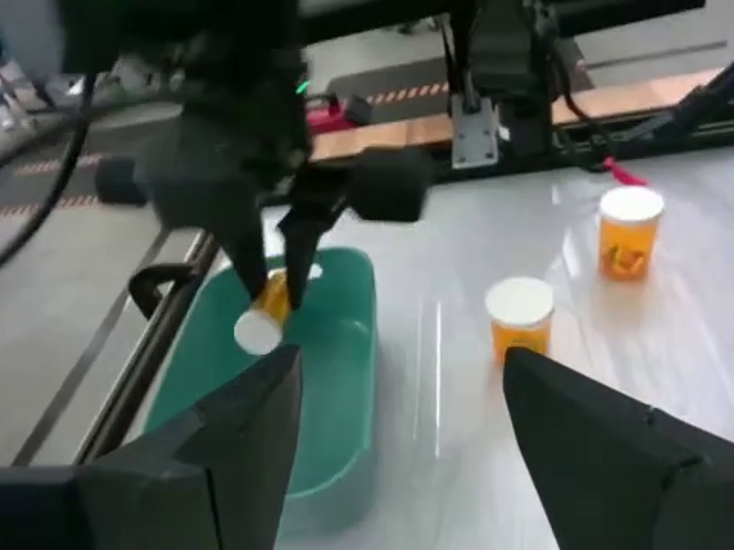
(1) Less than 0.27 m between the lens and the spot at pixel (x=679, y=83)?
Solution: no
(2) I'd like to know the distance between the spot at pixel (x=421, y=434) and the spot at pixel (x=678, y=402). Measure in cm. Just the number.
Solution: 17.2
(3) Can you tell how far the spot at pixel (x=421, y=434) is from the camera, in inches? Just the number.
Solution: 13.9
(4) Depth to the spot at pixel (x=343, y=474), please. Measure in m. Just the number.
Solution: 0.263
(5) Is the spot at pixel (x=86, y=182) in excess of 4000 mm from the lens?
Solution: no
